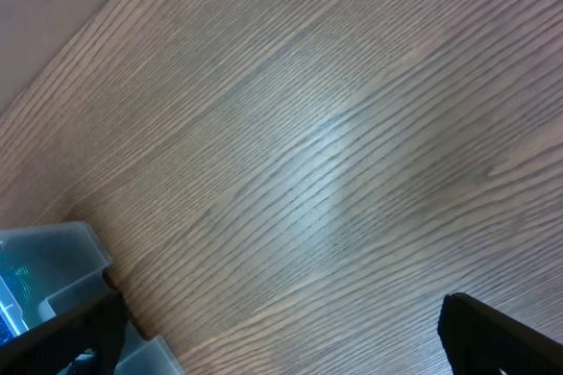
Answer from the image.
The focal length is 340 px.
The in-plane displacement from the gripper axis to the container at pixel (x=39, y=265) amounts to 24.2 centimeters left and 13.7 centimeters down.
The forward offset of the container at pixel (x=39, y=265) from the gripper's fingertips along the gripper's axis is 19.5 centimeters.
